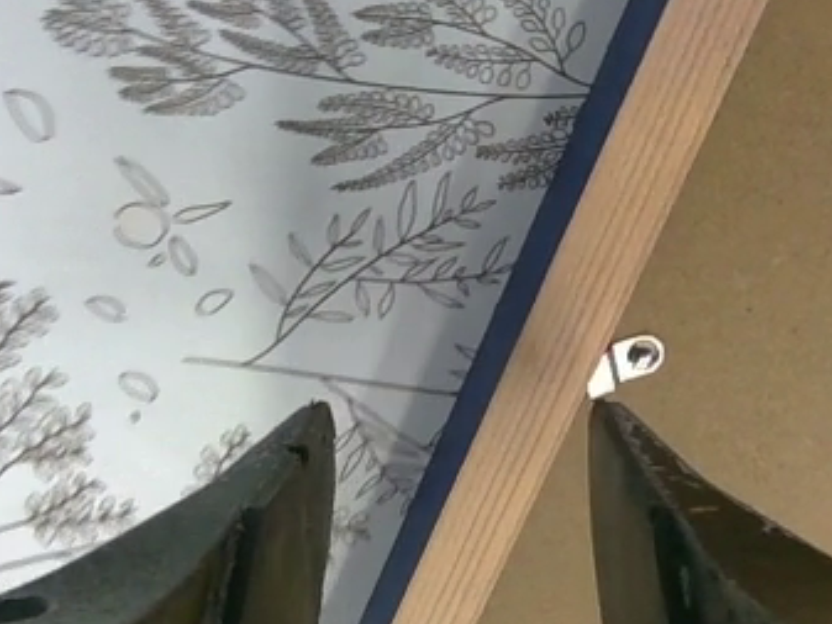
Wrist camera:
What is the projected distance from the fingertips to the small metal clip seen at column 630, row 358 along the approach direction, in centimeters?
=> 2.6 cm along the approach axis.
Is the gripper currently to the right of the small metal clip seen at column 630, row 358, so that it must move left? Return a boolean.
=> False
